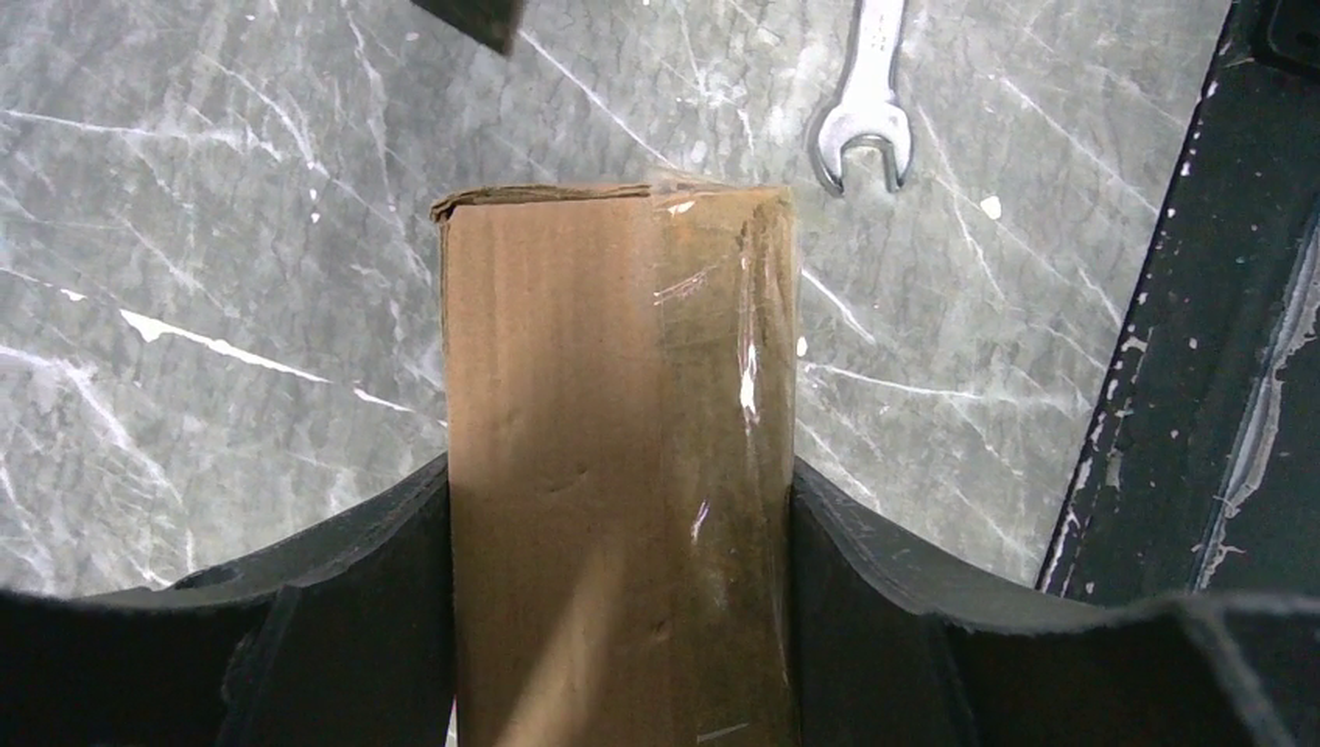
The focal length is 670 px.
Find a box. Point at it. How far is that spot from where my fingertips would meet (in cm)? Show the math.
Where the fingertips would meet: pixel (630, 456), depth ~ 14.9 cm
Box: pixel (620, 287), depth ~ 11.2 cm
Ahead = object depth - fingertip depth = 11.2 - 14.9 = -3.7 cm
Right of the fingertips ~ 0.0 cm
Down from the fingertips ~ -3.2 cm
Total distance = sqrt(ahead**2 + right**2 + down**2) = sqrt((-3.7)**2 + 0.0**2 + (-3.2)**2) = 4.9 cm
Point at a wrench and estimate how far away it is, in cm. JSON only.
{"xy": [864, 120], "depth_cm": 29.9}
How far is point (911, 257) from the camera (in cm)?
30.0
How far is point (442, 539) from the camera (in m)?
0.110
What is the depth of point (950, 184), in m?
0.301
